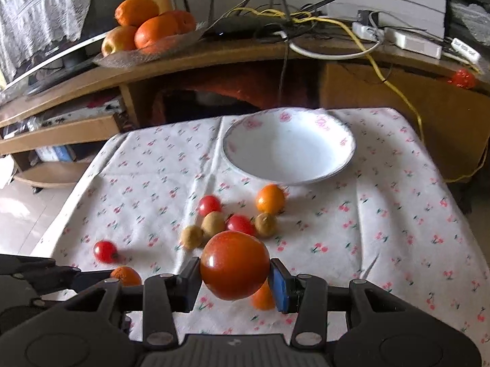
Someone mistakenly called the smaller of these two the bigger one. Which did they call bigger, the large round red-orange tomato @ 234,265 or the white flowered plate @ 289,146?
a) the large round red-orange tomato
b) the white flowered plate
a) the large round red-orange tomato
Which would use up more space in a suitcase: the white flowered plate @ 289,146 or the large round red-orange tomato @ 234,265?
a) the large round red-orange tomato
b) the white flowered plate
b) the white flowered plate
